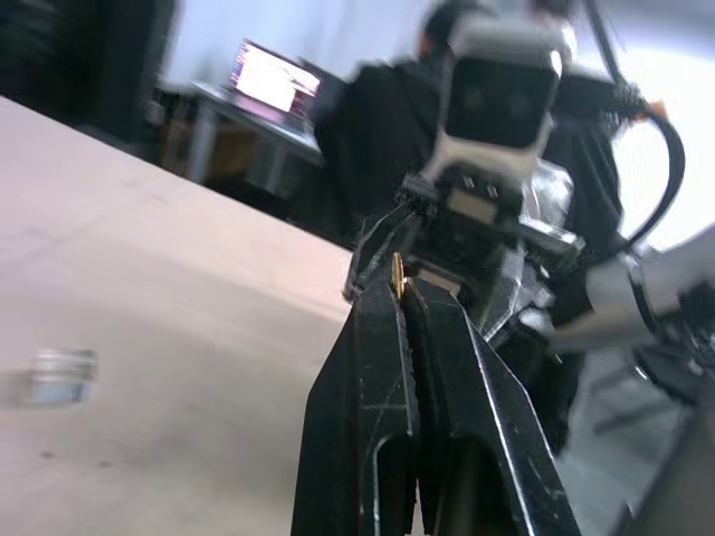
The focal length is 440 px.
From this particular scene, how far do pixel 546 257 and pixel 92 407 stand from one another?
271 mm

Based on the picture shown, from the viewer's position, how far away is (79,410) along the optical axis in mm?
263

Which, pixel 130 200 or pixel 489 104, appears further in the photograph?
pixel 130 200

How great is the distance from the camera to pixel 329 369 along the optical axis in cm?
6.9

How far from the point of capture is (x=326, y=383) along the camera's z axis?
0.07 m

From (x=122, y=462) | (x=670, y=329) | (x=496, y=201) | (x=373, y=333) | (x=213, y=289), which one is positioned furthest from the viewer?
(x=213, y=289)

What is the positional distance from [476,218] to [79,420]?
25.4 centimetres

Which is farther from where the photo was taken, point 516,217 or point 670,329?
point 670,329

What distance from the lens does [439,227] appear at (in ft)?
0.58

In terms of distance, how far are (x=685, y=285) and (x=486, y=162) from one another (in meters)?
0.22

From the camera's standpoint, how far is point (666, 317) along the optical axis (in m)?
0.31

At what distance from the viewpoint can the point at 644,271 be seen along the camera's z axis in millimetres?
334

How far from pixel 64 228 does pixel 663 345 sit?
0.53 m

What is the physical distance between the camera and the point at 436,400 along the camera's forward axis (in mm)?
61

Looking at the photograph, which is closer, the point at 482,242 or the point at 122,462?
the point at 482,242

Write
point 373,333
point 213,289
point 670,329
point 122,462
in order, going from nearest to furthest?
1. point 373,333
2. point 122,462
3. point 670,329
4. point 213,289

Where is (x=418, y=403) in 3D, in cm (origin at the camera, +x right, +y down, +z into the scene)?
(0.9, 1.9, 6.3)

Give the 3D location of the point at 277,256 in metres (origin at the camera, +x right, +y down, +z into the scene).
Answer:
(-0.103, -0.018, 0.561)

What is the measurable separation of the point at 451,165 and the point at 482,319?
0.209 ft

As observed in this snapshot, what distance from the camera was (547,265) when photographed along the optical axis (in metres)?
0.17

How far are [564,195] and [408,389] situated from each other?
260 mm

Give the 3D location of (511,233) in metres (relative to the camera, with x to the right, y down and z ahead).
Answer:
(0.058, -0.014, 0.167)

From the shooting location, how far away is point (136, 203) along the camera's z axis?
52.8cm
